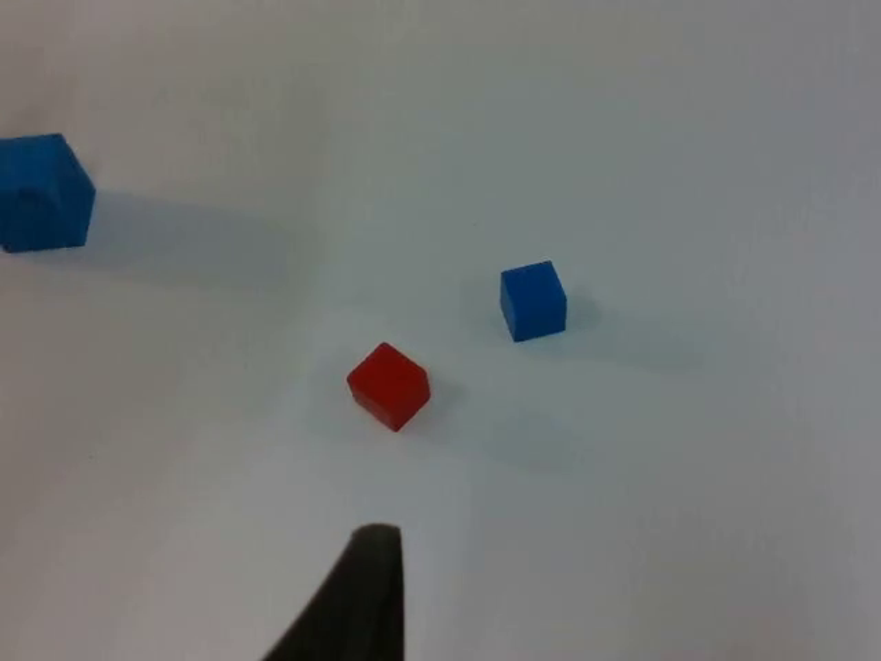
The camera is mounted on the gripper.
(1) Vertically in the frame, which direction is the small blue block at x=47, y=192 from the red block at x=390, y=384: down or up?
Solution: up
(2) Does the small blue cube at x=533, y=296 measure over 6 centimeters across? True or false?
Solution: false
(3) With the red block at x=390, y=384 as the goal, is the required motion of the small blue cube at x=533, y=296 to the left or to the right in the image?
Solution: left
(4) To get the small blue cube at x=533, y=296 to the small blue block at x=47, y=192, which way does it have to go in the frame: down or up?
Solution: up
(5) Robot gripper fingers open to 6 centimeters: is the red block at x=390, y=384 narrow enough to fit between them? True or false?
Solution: true
